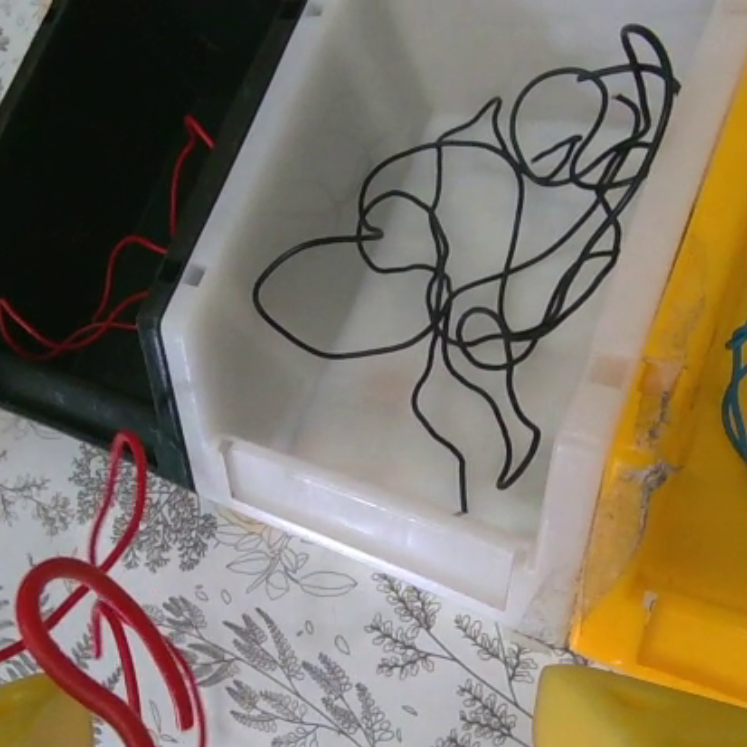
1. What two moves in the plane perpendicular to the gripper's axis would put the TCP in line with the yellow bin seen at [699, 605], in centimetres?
8.6 centimetres to the right; 2.7 centimetres down
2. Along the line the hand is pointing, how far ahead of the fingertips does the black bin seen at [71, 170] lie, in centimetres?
23.5 centimetres
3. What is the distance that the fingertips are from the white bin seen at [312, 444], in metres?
0.162 metres
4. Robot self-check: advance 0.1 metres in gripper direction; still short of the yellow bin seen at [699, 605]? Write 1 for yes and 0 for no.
0
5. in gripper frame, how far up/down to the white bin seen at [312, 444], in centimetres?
3.8 centimetres down
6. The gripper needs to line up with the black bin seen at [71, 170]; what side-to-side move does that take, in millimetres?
94 millimetres to the left
